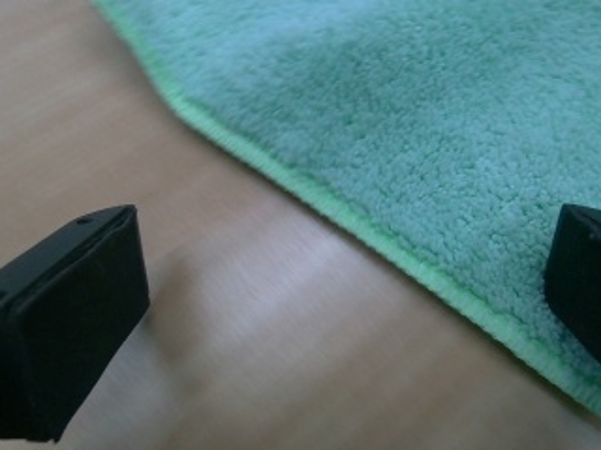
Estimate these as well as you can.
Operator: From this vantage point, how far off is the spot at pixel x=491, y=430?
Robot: 8.6 cm
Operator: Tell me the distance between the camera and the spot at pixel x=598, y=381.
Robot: 7.8 cm
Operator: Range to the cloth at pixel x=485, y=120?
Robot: 9.9 cm
